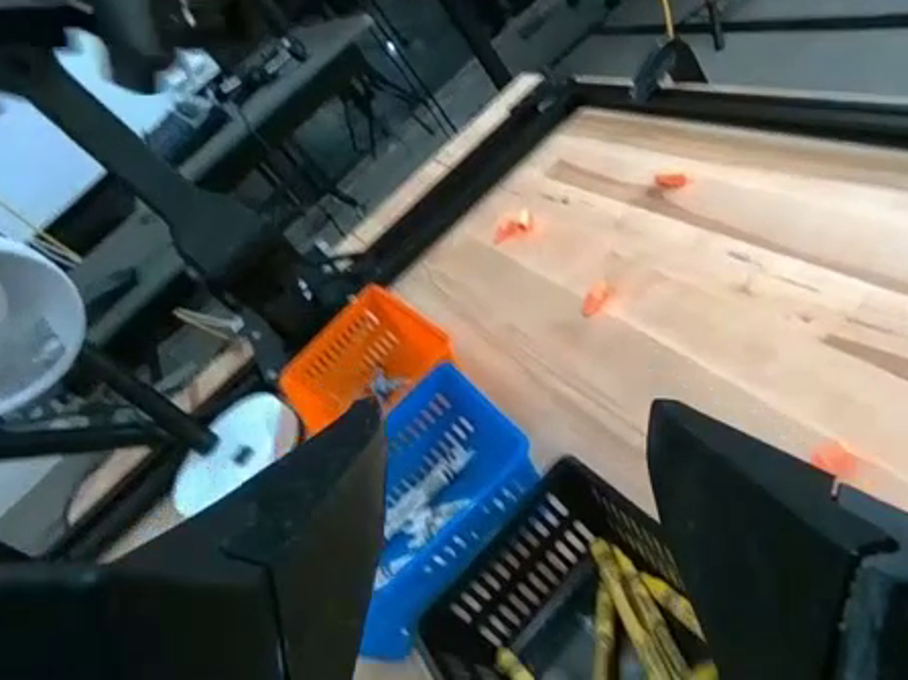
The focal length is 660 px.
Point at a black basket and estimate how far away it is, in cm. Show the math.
Location: (514, 605)
Edges: (489, 543), (590, 643)
Size in the image = √((590 - 489)² + (643 - 543)²) = 142 px
Real size ≈ 6.6 cm
Distance from the camera = focal length · real size / size in the image = 660 · 6.6 / 142 = 30.7 cm
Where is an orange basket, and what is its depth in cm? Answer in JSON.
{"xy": [378, 342], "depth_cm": 56.5}
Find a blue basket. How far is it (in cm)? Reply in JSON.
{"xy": [445, 413], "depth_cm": 43.2}
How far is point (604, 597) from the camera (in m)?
0.309
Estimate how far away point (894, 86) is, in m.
1.688
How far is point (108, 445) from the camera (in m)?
0.607
